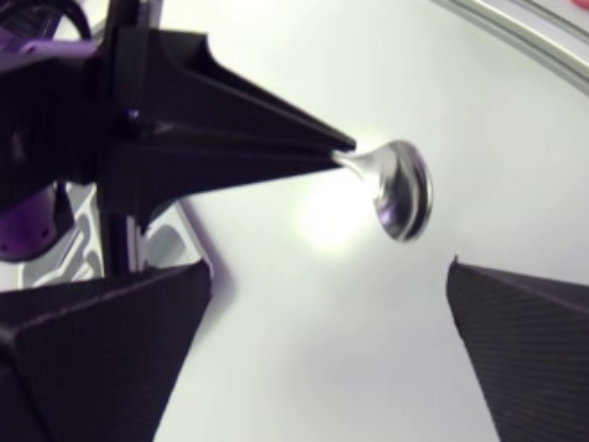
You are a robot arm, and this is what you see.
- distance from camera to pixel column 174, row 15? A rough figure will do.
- 22 inches.
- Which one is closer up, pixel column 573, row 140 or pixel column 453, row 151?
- Pixel column 573, row 140.
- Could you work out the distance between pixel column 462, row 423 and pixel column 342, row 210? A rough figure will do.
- 7 inches.
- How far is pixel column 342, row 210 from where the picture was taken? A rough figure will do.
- 13 inches.
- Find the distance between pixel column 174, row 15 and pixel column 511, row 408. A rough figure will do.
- 26 inches.
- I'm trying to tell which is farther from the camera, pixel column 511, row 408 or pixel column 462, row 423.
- Pixel column 462, row 423.
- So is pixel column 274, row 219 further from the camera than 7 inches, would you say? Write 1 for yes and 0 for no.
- 1
